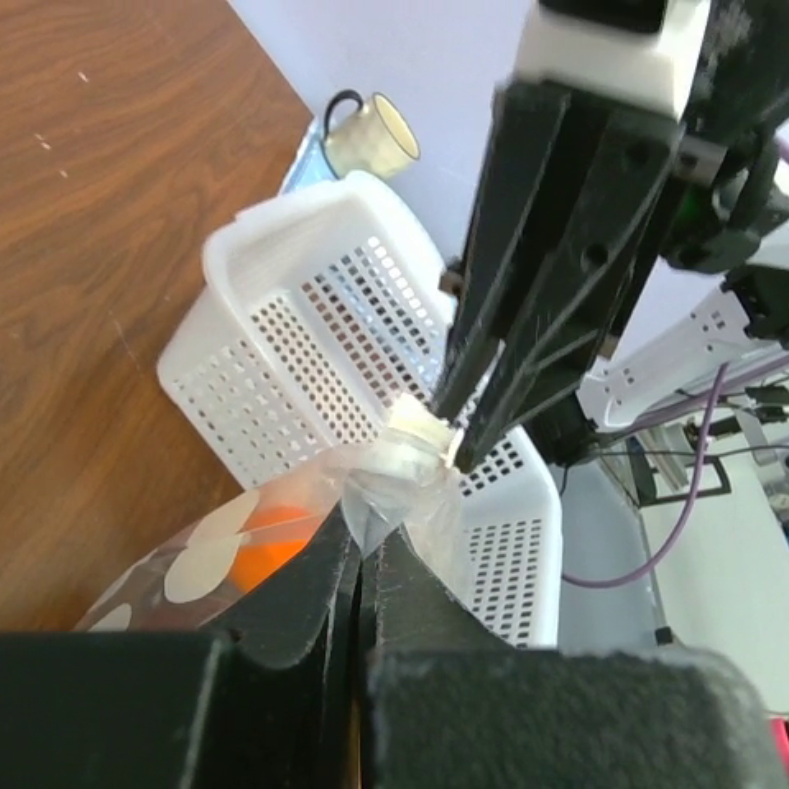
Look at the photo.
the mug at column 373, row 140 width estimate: 11 centimeters
